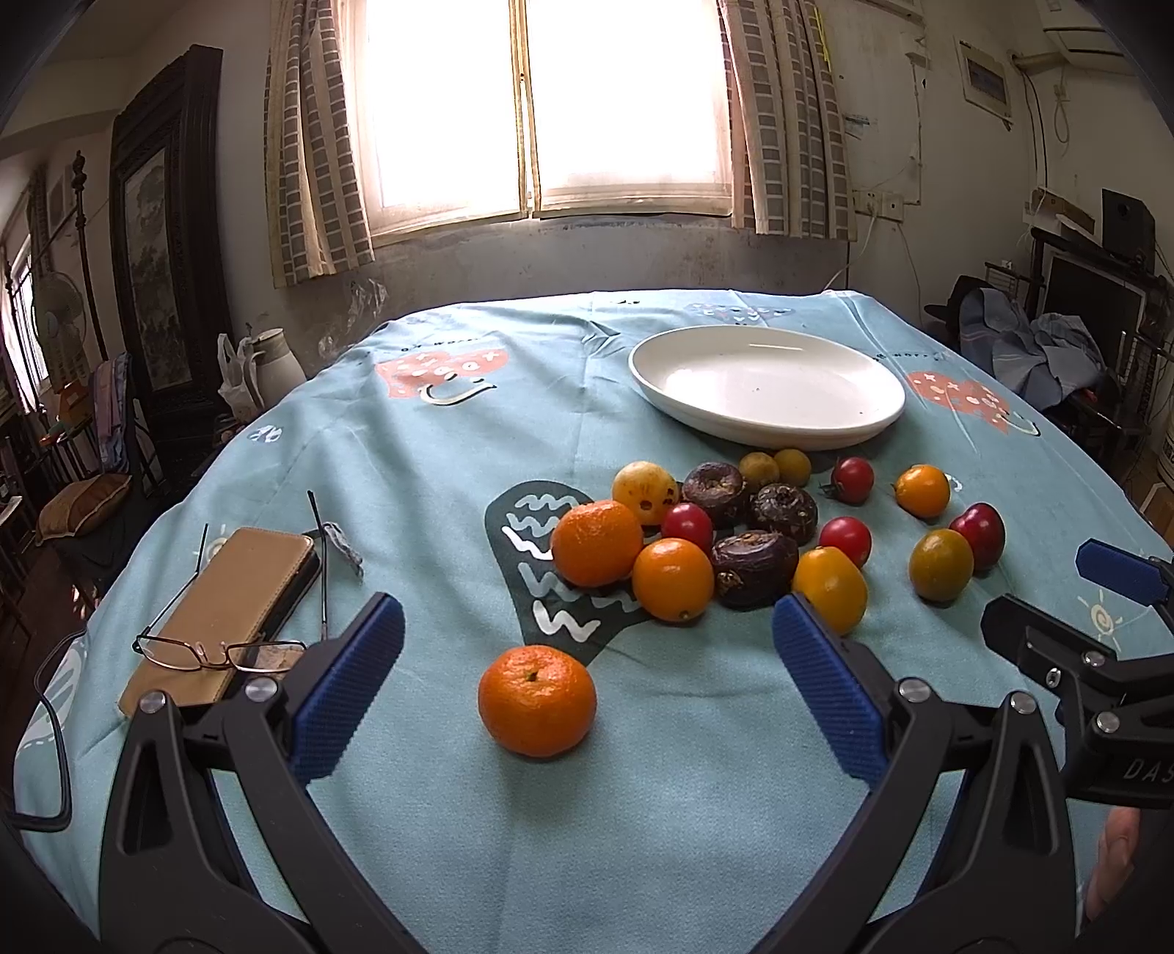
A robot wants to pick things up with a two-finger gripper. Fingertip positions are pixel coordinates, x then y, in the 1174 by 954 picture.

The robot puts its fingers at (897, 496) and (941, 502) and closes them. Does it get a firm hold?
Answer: No

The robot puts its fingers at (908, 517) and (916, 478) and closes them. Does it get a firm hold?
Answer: Yes

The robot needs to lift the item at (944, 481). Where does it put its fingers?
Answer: [[896, 471], [948, 531]]

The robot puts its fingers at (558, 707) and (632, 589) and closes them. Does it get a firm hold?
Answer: No

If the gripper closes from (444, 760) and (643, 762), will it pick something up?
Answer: No

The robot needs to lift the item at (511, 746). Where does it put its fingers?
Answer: [[459, 730], [619, 682]]

